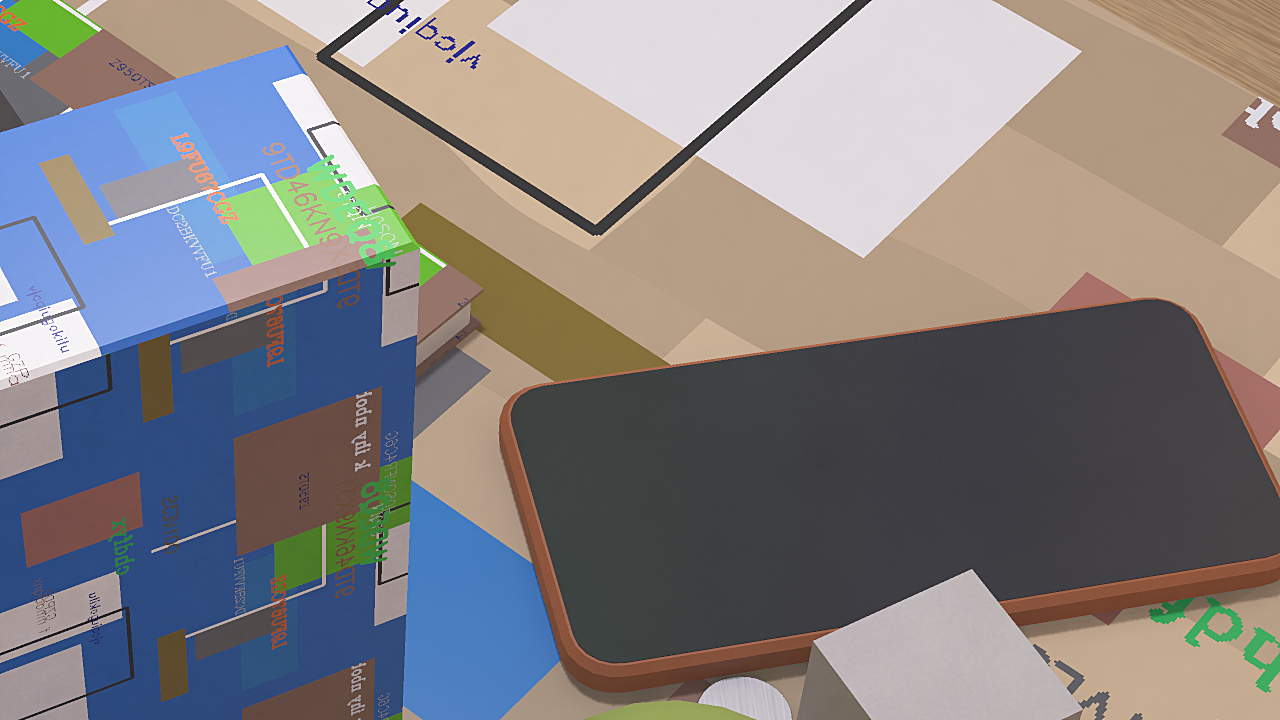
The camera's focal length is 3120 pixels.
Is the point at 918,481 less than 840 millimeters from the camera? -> yes
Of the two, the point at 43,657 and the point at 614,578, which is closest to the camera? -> the point at 43,657
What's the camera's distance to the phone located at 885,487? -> 601 millimeters
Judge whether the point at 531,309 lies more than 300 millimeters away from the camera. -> yes
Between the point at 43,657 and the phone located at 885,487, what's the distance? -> 227 millimeters
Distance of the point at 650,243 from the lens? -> 650 millimeters
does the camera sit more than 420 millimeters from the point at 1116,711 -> yes
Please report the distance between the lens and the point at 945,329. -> 629 millimeters
